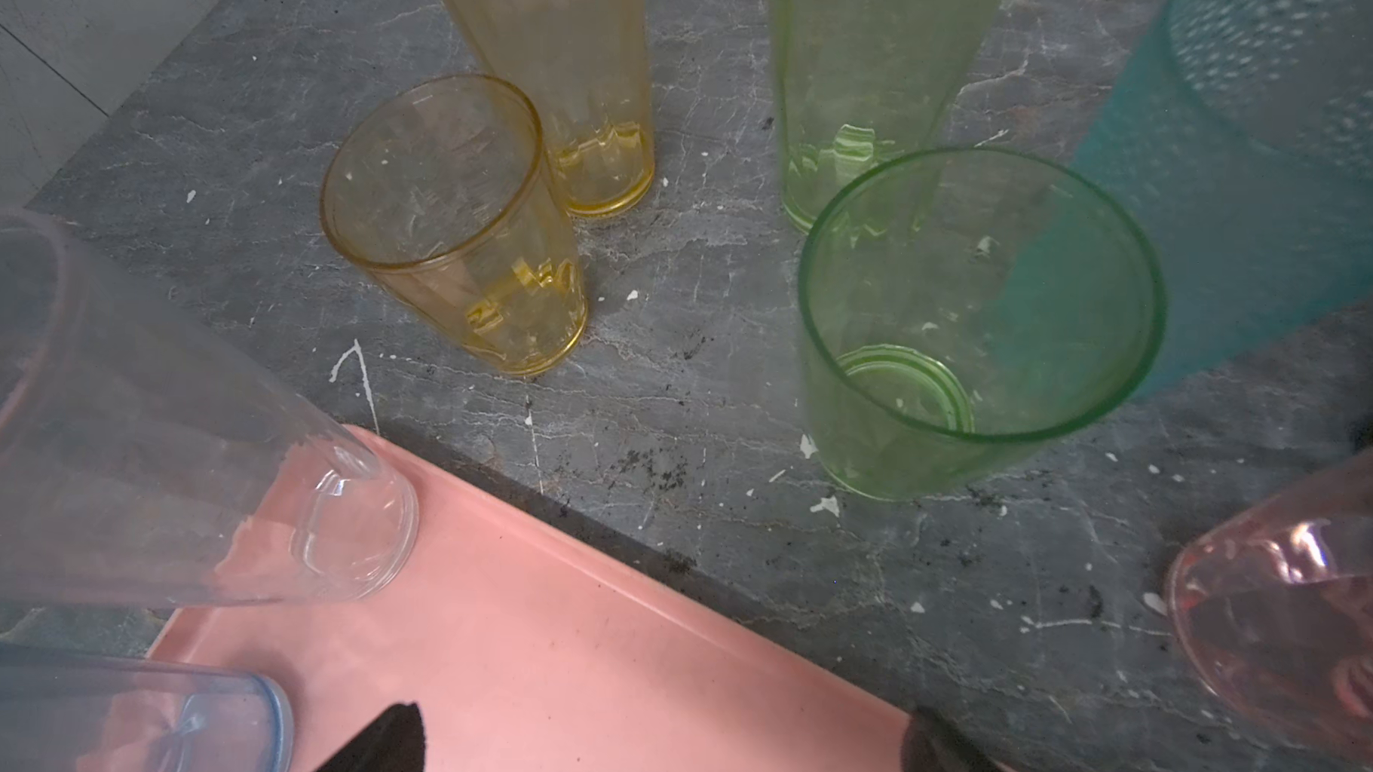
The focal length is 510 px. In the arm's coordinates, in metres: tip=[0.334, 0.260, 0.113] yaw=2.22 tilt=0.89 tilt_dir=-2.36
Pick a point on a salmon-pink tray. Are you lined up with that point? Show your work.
Salmon-pink tray: pixel (645, 751)
Where the gripper would land if it went straight down: (700, 700)
Offset right in the picture ≈ -0.020 m
Offset up in the picture ≈ -0.015 m
Picture right, in the arm's axes = (cos(yaw), sin(yaw)) = (cos(2.22), sin(2.22)) = (-0.605, 0.797)
Picture up, in the arm's axes = (-sin(yaw), cos(yaw)) = (-0.797, -0.605)
Move = offset right × picture right + offset up × picture up = -0.020 × (-0.605, 0.797) + (-0.015) × (-0.797, -0.605) = (0.024, -0.007) m
New position = tip + move = (0.334, 0.260) + (0.024, -0.007) = (0.358, 0.253) m
Distance to move = √(0.024² + (-0.007)²) = 0.025 m
Lined up (within 0.02 m)? 0.025 ≥ 0.02, so no
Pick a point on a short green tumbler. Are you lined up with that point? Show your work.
Short green tumbler: pixel (927, 396)
Where the gripper would land if it went straight down: (700, 700)
Offset right in the picture ≈ 0.099 m
Offset up in the picture ≈ 0.107 m
Picture right, in the arm's axes = (cos(yaw), sin(yaw)) = (cos(2.22), sin(2.22)) = (-0.605, 0.797)
Picture up, in the arm's axes = (-sin(yaw), cos(yaw)) = (-0.797, -0.605)
Move = offset right × picture right + offset up × picture up = 0.099 × (-0.605, 0.797) + 0.107 × (-0.797, -0.605) = (-0.145, 0.014) m
New position = tip + move = (0.334, 0.260) + (-0.145, 0.014) = (0.189, 0.274) m
Distance to move = √((-0.145)² + 0.014²) = 0.146 m
Lined up (within 0.02 m)? 0.146 ≥ 0.02, so no
